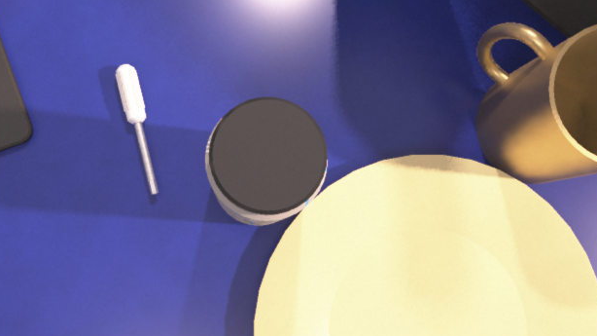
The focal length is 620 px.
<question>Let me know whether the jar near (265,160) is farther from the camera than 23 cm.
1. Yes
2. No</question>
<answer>1</answer>
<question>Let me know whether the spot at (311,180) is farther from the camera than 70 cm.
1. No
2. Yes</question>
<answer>1</answer>
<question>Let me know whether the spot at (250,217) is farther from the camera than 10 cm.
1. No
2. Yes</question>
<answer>2</answer>
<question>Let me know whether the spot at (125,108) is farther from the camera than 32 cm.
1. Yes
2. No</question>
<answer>1</answer>
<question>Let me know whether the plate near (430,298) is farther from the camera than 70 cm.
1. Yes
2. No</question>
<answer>2</answer>
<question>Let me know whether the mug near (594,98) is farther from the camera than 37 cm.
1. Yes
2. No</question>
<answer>1</answer>
